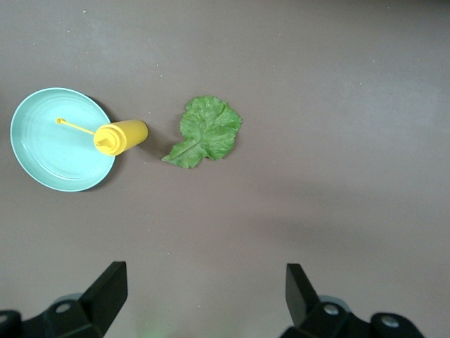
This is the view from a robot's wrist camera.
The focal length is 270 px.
Which side of the green lettuce leaf needs a block so the yellow squeeze bottle at (121, 136) can't slide sideways into it, right or left, from the camera's view?
Left
The mint-green plate at (49, 151) sits toward which compass direction, west or east, if this photo was taken with the camera level and looking north?
West
If the image is rotated 180 degrees, which side of the green lettuce leaf does the yellow squeeze bottle at (121, 136) end up on: left or right?
Right
